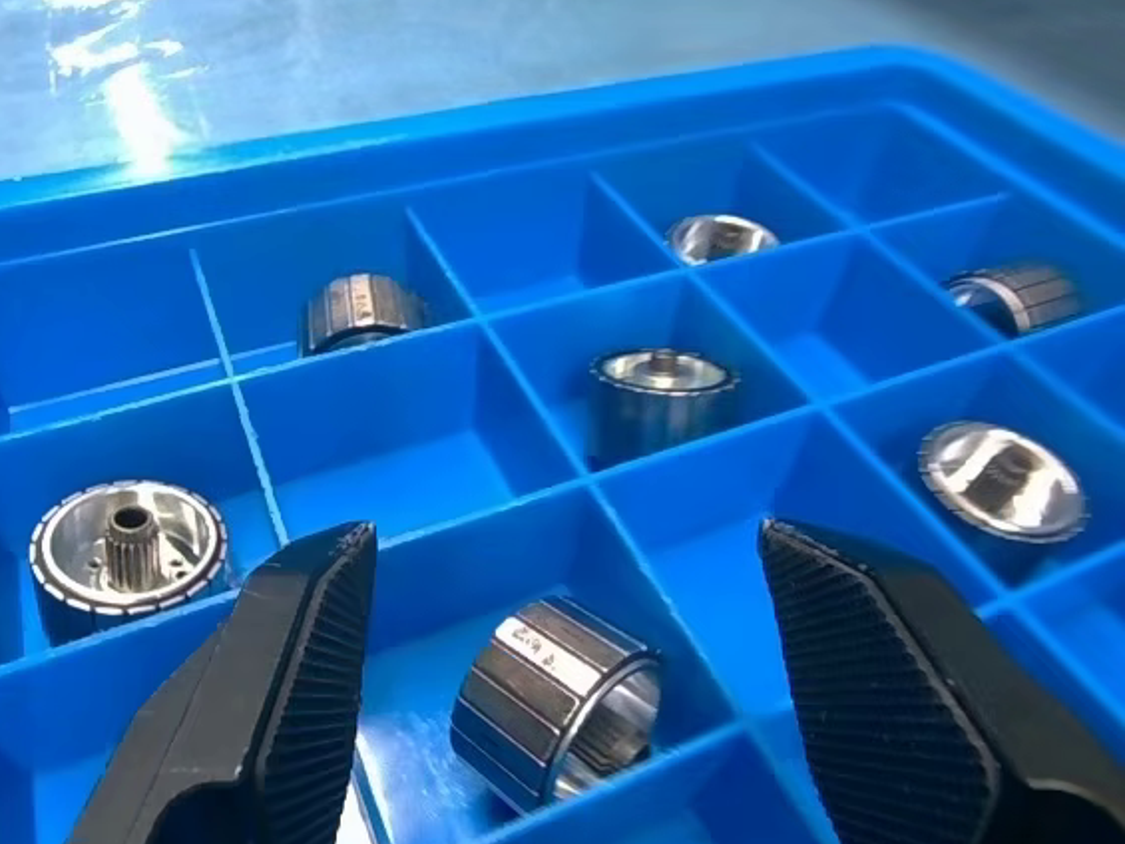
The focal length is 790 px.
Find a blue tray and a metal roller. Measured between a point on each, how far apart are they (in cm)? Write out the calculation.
Blue tray: at (16, 397), depth ~ 18.0 cm
Metal roller: at (556, 705), depth ~ 11.7 cm
Offset in the image plane ~ 12.9 cm
Depth offset = 18.0 - 11.7 = 6.3 cm
Total distance = sqrt(offset in the image plane**2 + depth offset**2) = sqrt(12.9**2 + 6.3**2) = 14.4 cm
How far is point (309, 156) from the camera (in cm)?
17.7
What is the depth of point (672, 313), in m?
0.191
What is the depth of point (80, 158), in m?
0.289
